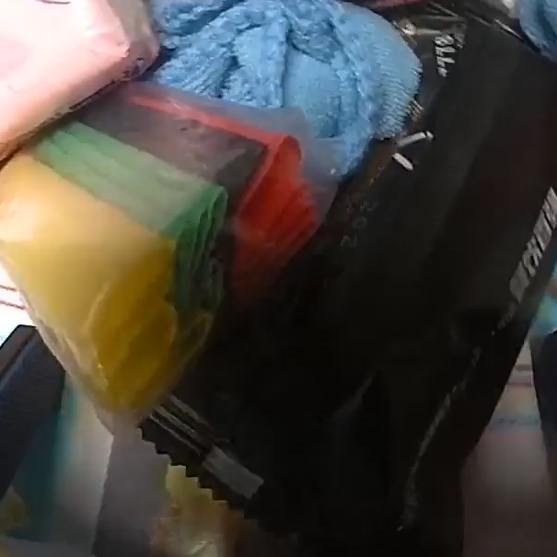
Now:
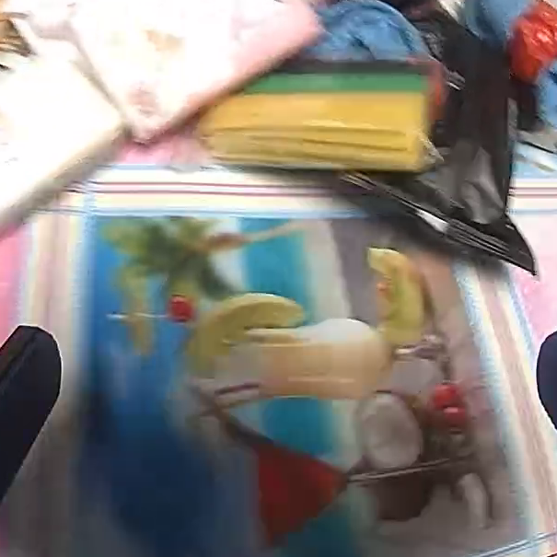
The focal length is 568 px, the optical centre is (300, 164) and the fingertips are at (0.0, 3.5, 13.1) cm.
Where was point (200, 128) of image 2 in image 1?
out of view
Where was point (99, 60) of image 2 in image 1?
out of view
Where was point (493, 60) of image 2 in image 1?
[540, 98]
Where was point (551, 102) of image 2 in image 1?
out of view
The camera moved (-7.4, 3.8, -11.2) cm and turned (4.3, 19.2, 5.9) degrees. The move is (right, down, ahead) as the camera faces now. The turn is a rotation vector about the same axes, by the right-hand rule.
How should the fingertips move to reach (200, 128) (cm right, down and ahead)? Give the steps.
Same point in image 1: out of view, so can't triangulate
Estimated depth ≈ 20.1 cm
Right of the camera = (x - centre x) * depth / focal length = (200 - 300) * 20.1 / 568 = -3.5 cm
Down from the camera = (y - centre y) * depth / focal length = (128 - 164) * 20.1 / 568 = -1.3 cm
From the fingertips = (right, down, depth) - fingertips = (-3.5, -1.3, 20.1) - (0.0, 3.5, 13.1) = (-3.5, -4.8, 7.0) cm
Between the fingers? no
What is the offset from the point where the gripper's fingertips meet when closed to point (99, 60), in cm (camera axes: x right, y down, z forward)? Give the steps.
Same point in image 1: out of view, so can't triangulate
Estimated depth ≈ 18.1 cm
Right of the camera ≈ -6.8 cm
Down from the camera ≈ -3.5 cm
From the fingertips = (right, down, depth) - fingertips = (-6.8, -3.5, 18.1) - (0.0, 3.5, 13.1) = (-6.8, -7.0, 5.0) cm
Between the fingers? no
